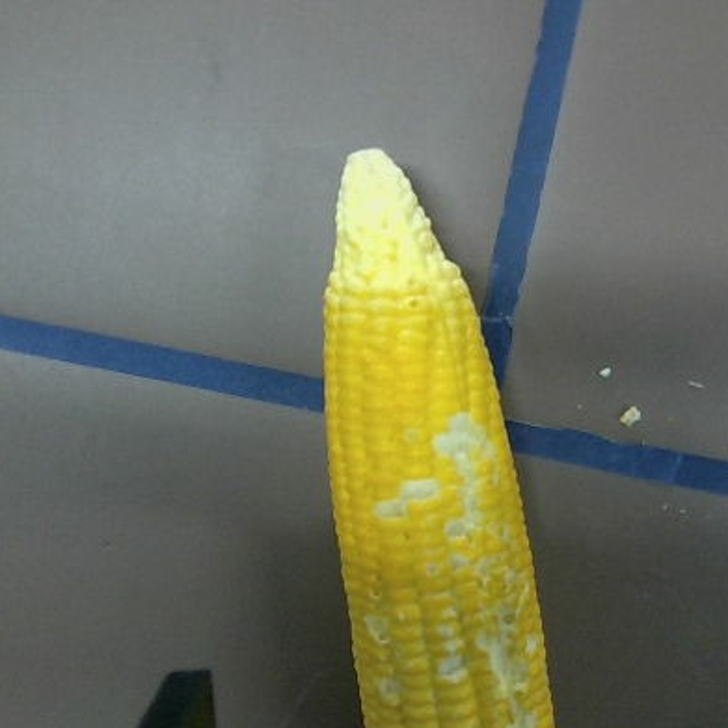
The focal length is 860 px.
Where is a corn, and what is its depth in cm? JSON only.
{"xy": [447, 647], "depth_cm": 20.6}
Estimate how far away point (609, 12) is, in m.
0.235
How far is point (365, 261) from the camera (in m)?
0.210
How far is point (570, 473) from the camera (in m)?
0.250
